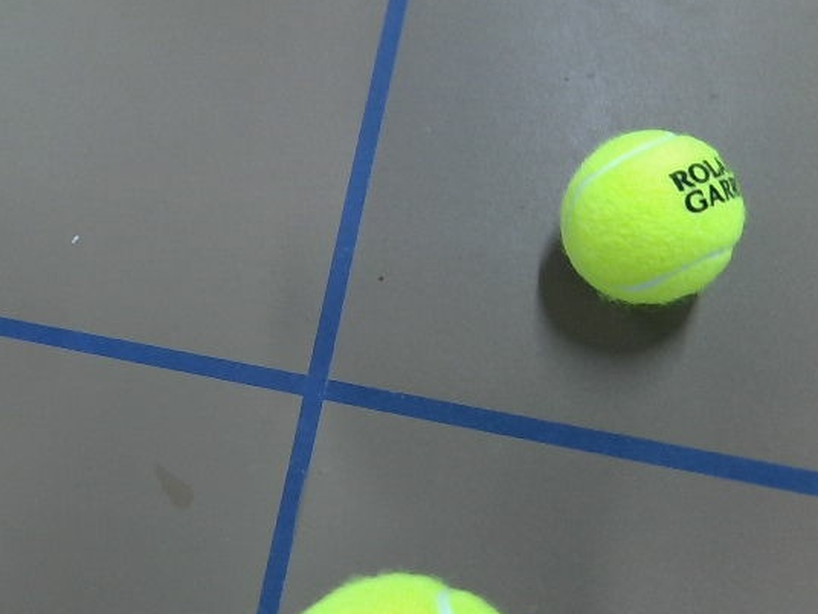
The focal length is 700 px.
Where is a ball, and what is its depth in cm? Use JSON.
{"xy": [653, 202], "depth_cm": 25.9}
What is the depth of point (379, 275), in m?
0.343
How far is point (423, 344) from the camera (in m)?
0.333
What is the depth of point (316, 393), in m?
0.339
